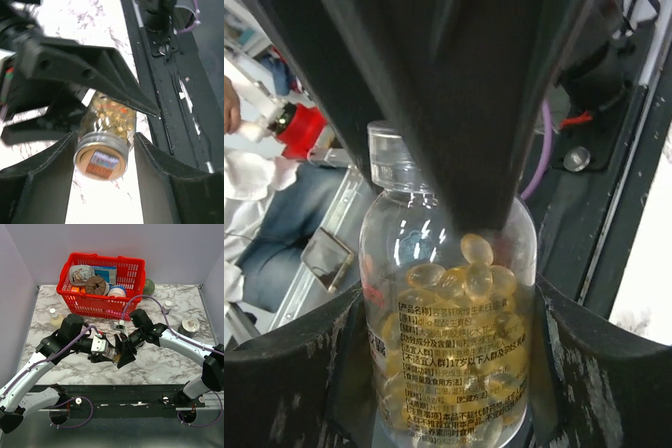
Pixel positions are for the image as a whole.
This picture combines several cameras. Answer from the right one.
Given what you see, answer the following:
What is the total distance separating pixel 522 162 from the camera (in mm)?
72

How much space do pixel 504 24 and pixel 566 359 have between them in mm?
65

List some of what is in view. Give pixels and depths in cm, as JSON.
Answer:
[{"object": "labelled bottle", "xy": [450, 345], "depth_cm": 8.9}]

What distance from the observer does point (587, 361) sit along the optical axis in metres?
0.062

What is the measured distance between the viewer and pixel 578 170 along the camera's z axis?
39.2 cm

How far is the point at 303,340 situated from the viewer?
3.08 inches

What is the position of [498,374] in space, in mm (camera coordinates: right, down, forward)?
(13, 40, 95)

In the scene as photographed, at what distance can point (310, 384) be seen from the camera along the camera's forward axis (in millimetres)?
73

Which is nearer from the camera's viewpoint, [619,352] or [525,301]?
[619,352]

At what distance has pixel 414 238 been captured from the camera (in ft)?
0.283

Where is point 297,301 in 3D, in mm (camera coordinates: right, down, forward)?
(-286, 148, 711)

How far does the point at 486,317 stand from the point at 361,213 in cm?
62.6

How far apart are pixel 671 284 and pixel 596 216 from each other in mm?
98

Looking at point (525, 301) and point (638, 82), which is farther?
point (638, 82)

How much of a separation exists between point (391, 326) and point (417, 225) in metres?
0.027

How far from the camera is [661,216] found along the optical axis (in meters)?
0.316

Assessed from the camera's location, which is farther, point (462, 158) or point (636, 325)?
point (636, 325)

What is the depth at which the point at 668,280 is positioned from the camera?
292 millimetres
